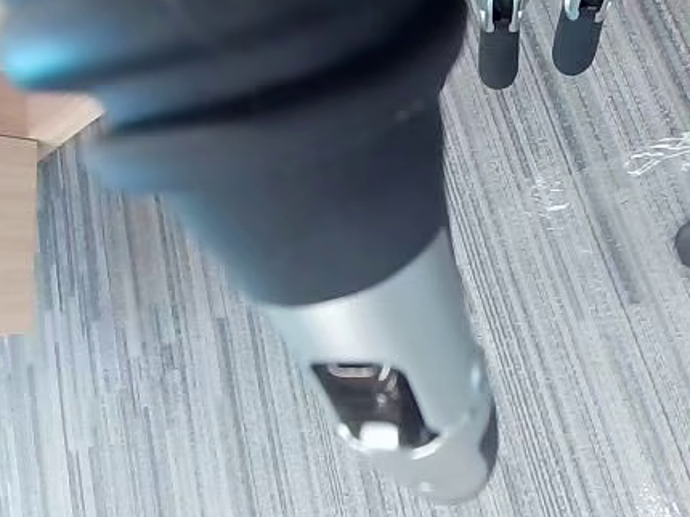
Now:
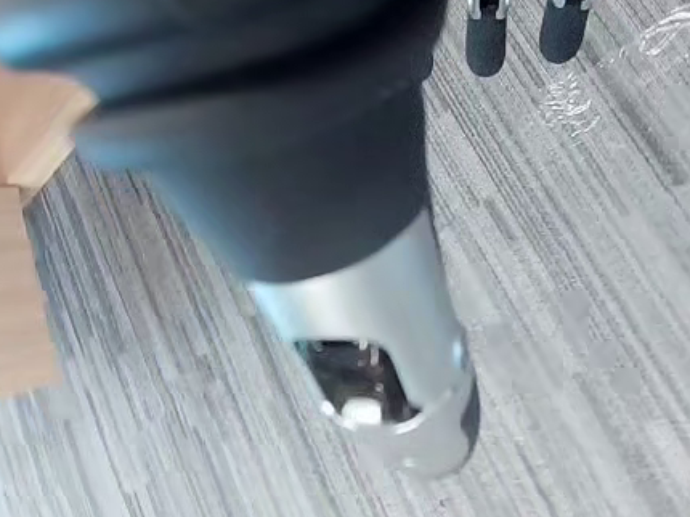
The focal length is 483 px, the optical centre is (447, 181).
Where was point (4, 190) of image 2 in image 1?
[24, 143]
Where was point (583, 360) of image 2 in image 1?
[510, 444]
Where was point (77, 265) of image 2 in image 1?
[75, 226]
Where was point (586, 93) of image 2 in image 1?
[567, 194]
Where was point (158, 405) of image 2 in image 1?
[117, 377]
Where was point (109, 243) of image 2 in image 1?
[109, 213]
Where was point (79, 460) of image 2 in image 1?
[34, 409]
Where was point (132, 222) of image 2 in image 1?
[134, 199]
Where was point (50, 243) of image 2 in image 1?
[55, 198]
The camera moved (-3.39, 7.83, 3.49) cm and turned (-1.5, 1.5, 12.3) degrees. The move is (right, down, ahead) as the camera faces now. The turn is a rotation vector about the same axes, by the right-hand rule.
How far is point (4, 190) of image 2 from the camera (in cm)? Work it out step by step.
Same point in image 1: (24, 143)
Lens distortion: small
Without the rotation = (24, 143) rotated by (1.5, -1.5, -12.3) degrees = (2, 224)
Parallax in y = 224 - 190 = 34 px
Pixels from centre = 224 - 181 = 43 px
Depth = (focal length * move down - pixels from centre * move ahead) / parallax = (483 * 7.83 - 43 * 3.49) / 34 = (3781.89 - 150.07) / 34 = 3631.82 / 34 = 106.8 cm
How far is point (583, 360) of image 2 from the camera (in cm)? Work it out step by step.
Same point in image 1: (510, 444)
Lens distortion: small
Without the rotation = (510, 444) rotated by (1.5, -1.5, -12.3) degrees = (549, 409)
Parallax in y = 409 - 360 = 49 px
Pixels from centre = 409 - 181 = 228 px
Depth = (focal length * move down - pixels from centre * move ahead) / parallax = (483 * 7.83 - 228 * 3.49) / 49 = (3781.89 - 795.72) / 49 = 2986.17 / 49 = 60.9 cm
